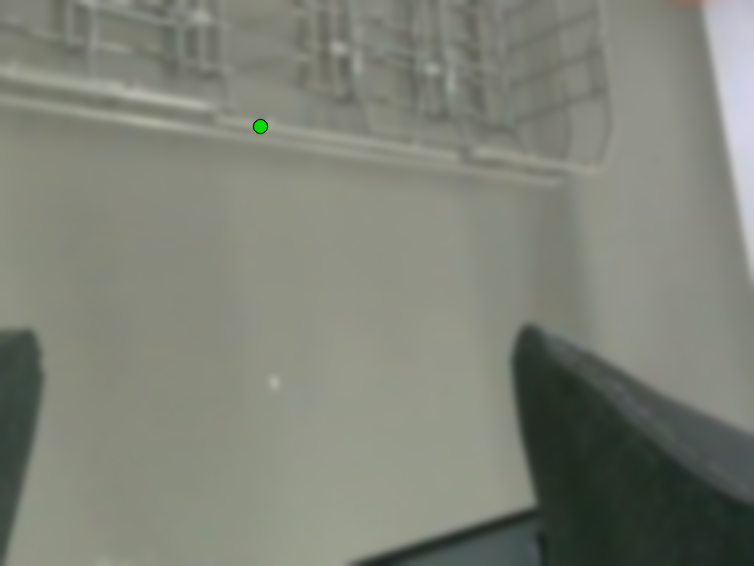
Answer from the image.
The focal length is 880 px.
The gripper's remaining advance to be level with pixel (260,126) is 0.261 meters.
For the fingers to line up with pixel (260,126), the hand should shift 0.008 meters to the left.
